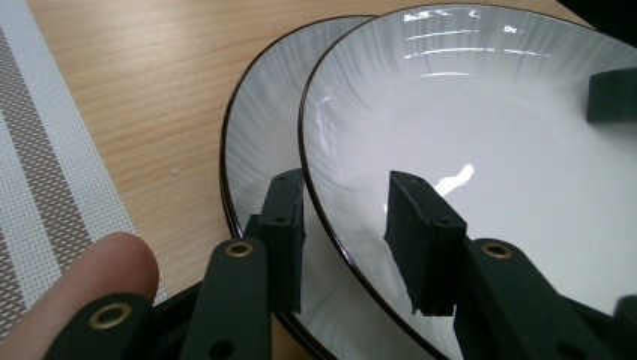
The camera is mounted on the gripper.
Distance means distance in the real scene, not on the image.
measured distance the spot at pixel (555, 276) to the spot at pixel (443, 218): 9.5 centimeters
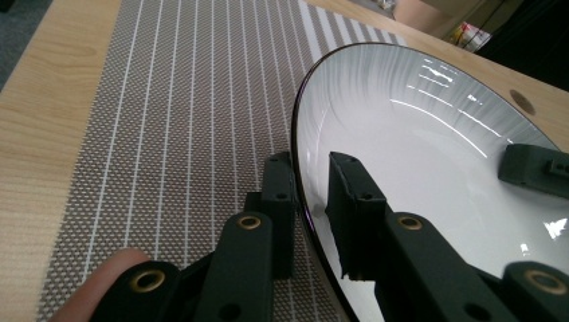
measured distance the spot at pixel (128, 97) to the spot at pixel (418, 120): 17.4 centimeters
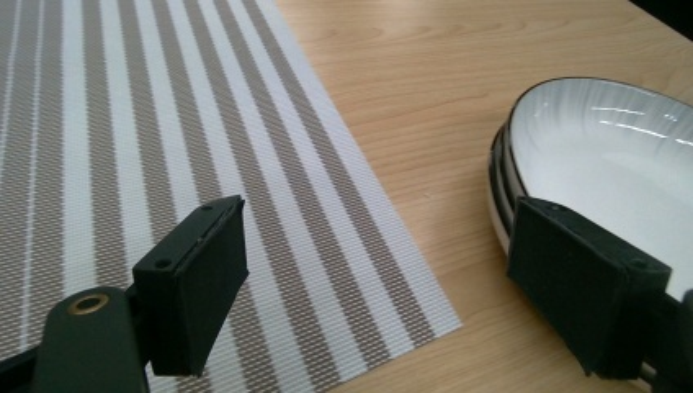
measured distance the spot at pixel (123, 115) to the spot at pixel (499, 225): 20.7 centimeters
